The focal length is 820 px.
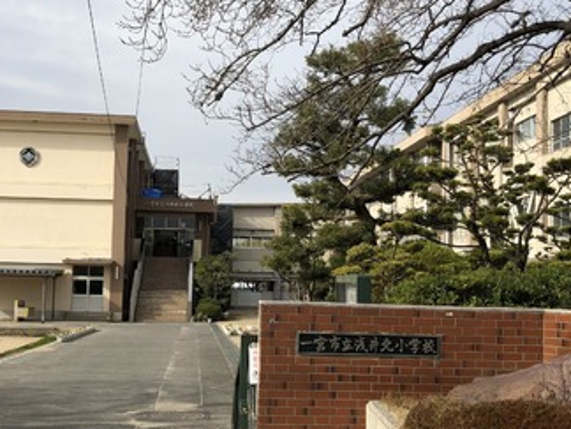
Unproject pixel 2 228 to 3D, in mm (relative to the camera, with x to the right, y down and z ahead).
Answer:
(-15544, 776, 44385)

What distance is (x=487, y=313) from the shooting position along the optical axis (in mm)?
8065

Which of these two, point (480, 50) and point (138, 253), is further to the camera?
point (138, 253)

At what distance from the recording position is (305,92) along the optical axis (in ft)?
30.9

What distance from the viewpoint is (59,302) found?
146 ft

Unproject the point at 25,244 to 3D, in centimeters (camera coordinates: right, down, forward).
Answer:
(-1430, 165, 4444)

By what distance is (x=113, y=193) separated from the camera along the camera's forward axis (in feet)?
148

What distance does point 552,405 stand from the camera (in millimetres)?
5895

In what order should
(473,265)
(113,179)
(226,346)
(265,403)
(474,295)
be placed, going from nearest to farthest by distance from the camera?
(265,403) → (474,295) → (473,265) → (226,346) → (113,179)

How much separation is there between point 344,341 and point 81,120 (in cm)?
3946

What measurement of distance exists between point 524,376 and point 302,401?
2.06 m

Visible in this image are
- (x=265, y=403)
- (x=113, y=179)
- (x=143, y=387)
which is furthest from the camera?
(x=113, y=179)

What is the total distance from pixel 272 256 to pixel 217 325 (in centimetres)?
809

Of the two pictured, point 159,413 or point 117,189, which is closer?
point 159,413

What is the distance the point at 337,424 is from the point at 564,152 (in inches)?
1088

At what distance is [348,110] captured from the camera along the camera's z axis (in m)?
9.34

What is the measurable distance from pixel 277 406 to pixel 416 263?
9048 millimetres

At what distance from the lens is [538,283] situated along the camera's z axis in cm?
983

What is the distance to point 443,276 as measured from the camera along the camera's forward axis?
10469 millimetres

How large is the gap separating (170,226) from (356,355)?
160ft

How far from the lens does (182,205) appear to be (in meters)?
54.0

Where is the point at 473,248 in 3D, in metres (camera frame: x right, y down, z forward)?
(5.63, 1.01, 24.70)

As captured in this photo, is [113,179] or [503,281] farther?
[113,179]
